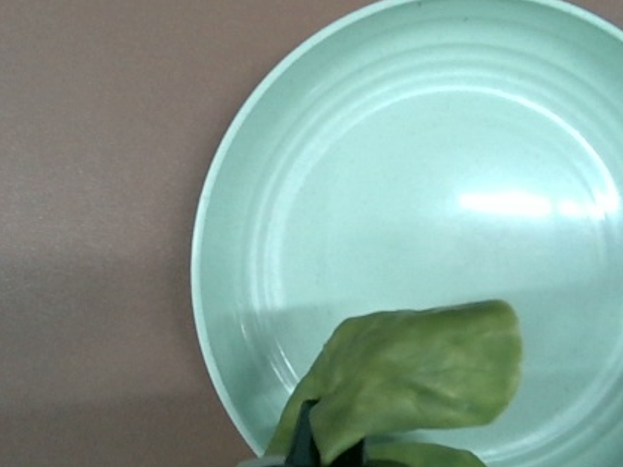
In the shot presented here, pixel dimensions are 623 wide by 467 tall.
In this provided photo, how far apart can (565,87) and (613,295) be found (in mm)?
82

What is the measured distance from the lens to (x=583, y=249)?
21.6 centimetres

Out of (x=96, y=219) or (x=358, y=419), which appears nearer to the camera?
(x=358, y=419)

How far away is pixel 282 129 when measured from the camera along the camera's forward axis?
20.9cm

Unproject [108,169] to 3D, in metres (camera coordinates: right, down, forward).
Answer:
(-0.075, -0.024, 0.225)

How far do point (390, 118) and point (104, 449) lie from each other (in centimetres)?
16.4

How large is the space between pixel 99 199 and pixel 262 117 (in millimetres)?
72

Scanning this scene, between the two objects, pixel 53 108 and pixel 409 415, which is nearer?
pixel 409 415

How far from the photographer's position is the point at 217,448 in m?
0.224

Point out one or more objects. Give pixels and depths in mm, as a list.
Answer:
- lettuce (411, 370): 135 mm

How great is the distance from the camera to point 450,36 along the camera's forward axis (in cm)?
20.8

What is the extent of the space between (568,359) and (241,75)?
0.166 m

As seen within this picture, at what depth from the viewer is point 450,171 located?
0.217 meters

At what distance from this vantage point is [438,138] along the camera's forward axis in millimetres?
217

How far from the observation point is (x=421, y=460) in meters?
0.139

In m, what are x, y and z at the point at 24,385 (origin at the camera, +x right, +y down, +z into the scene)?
(-0.105, 0.056, 0.225)

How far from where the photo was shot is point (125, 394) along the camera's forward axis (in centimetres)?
22.5

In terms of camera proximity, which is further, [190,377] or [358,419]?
[190,377]
